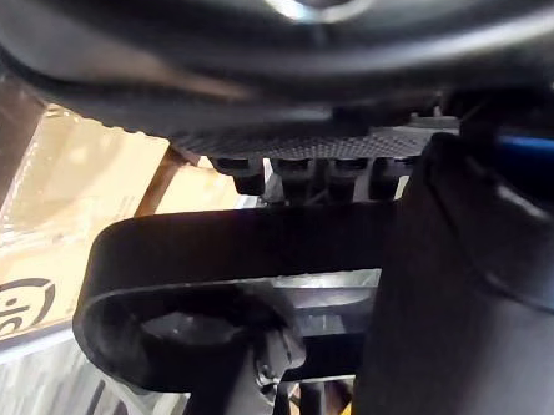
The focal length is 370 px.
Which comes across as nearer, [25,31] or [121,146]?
[25,31]

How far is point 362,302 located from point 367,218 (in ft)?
0.171

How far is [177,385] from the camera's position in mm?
142

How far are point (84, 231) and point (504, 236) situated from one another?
0.407 metres

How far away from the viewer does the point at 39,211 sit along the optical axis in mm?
345

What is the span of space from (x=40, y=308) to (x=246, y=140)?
427 mm

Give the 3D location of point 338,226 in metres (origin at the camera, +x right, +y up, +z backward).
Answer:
(0.020, -0.006, -0.120)

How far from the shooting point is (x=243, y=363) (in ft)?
0.422

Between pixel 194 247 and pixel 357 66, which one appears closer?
pixel 357 66

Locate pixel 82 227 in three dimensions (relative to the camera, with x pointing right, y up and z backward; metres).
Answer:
(-0.188, -0.020, -0.386)

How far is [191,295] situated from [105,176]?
27.4 cm

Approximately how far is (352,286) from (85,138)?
0.283m

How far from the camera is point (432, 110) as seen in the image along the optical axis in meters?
0.058

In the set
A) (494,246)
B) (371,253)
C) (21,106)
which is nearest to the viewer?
(494,246)

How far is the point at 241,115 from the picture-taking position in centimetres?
5.9

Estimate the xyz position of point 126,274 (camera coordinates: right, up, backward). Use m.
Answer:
(-0.048, -0.022, -0.124)

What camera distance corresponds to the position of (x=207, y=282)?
0.385 feet

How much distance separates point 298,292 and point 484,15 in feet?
0.394

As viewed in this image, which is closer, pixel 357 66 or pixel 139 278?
pixel 357 66

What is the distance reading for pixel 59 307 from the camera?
1.392ft

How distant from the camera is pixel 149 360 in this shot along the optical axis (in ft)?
0.464

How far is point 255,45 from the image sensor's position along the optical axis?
0.048 metres

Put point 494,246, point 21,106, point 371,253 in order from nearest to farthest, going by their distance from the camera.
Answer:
point 494,246
point 371,253
point 21,106
